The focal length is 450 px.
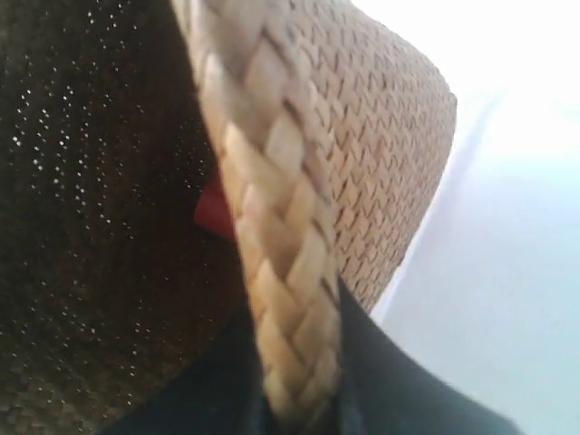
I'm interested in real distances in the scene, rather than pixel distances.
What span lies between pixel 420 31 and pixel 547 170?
0.531 ft

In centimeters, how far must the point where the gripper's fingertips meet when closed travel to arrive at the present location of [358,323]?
3.1

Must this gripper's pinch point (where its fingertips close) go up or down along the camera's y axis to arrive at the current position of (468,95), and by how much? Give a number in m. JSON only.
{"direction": "up", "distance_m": 0.118}

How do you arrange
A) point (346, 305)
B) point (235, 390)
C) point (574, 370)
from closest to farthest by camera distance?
point (235, 390) < point (346, 305) < point (574, 370)

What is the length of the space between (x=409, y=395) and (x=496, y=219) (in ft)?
1.021

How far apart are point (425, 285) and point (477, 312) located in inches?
1.58

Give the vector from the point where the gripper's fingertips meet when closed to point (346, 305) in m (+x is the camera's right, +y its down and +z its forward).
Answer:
(0.013, -0.008, -0.023)

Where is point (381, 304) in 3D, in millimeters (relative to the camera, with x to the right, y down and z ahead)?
(73, 83, 353)

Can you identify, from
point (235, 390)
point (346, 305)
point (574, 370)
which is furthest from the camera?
point (574, 370)

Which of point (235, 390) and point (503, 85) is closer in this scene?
point (235, 390)

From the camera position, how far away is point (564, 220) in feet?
1.094

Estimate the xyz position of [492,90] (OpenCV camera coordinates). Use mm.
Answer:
(168, -89, 372)

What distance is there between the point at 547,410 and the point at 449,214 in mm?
149

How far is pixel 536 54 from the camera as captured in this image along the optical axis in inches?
14.54

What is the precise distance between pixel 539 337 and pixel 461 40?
0.247m

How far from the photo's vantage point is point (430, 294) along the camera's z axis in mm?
345

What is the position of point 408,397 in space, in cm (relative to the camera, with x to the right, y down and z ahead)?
(1.8, 3.0, 6.9)

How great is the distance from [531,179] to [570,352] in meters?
0.126

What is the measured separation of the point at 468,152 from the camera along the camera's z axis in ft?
1.196

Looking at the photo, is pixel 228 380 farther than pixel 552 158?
No

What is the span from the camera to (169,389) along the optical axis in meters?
0.070

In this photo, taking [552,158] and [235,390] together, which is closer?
[235,390]

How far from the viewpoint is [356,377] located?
7.4cm

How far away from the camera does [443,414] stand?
6.4 centimetres

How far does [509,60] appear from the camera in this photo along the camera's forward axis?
374 mm

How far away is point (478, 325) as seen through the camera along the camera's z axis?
331 mm

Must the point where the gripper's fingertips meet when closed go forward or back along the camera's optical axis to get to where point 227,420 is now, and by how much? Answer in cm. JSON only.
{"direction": "back", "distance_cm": 6.0}
